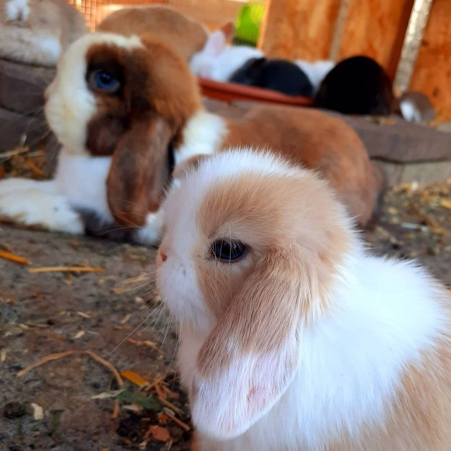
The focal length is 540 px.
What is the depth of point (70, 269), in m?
0.366
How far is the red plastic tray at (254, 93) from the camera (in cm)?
68.0
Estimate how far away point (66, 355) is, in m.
0.283
